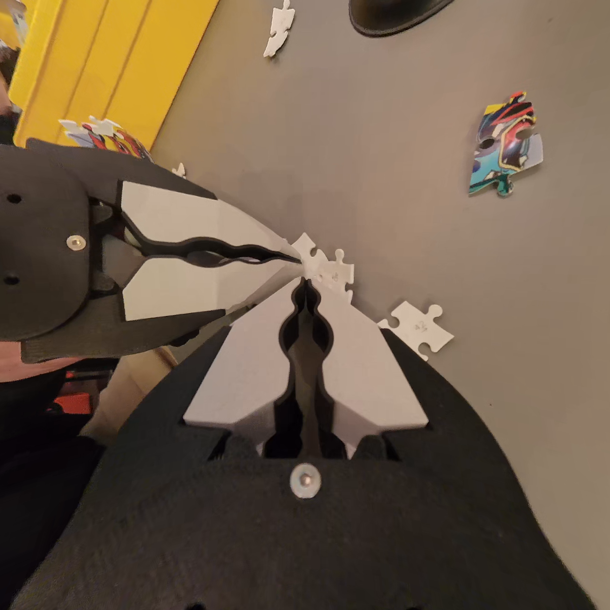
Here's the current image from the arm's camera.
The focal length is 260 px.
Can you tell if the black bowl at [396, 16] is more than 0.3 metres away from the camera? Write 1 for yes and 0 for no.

0

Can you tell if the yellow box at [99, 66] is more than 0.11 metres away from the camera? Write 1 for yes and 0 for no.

1

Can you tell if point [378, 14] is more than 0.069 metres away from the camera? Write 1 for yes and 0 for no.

1

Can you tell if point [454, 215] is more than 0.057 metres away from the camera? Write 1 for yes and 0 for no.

1

